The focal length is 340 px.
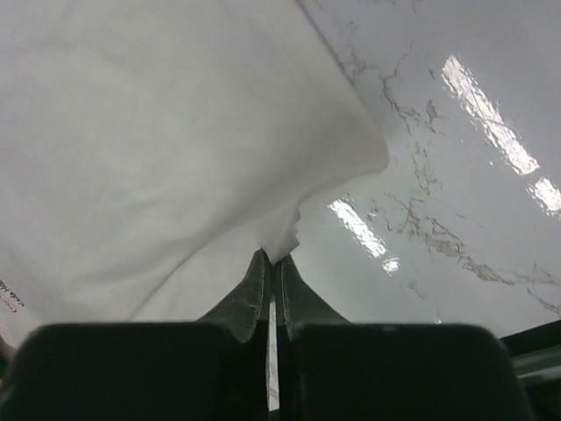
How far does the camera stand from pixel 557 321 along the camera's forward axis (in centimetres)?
23.7

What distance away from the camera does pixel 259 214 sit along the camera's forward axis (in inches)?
11.15

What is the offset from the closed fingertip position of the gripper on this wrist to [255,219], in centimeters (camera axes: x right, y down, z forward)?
(-1.8, -1.4, 13.9)

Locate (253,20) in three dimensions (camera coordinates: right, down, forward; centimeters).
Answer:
(-1.6, -12.3, 21.9)

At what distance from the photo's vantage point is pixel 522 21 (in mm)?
175

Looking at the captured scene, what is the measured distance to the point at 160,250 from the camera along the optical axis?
0.342 meters

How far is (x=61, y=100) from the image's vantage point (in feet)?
0.991

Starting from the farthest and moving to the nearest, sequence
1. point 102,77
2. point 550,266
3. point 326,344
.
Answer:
point 102,77 > point 550,266 > point 326,344

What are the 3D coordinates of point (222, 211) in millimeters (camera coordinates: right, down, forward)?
(-49, 0, 294)

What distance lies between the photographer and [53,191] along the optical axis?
0.359m

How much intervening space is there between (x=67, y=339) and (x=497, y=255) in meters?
0.261

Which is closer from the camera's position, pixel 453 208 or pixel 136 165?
pixel 453 208

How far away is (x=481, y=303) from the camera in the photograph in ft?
0.820

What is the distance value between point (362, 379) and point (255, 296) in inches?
2.60

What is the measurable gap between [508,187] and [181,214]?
0.253 m

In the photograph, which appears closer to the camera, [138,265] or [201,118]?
[201,118]

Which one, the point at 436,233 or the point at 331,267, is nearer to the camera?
the point at 436,233

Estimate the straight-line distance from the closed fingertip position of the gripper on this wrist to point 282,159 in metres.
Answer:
0.121

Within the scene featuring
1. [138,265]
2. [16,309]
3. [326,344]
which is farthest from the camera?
[16,309]

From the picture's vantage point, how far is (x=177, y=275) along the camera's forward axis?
349mm

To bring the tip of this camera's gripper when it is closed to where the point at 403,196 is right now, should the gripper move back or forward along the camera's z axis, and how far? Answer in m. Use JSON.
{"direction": "forward", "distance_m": 0.087}

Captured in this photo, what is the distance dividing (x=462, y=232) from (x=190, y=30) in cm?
23.3

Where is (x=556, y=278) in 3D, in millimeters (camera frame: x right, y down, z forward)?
(184, 44, 225)

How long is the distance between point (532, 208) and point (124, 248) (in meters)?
0.356

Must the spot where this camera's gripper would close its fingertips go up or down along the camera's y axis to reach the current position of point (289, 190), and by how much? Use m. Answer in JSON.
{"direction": "up", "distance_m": 0.037}

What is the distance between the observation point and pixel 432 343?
0.107 ft

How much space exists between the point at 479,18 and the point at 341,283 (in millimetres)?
201
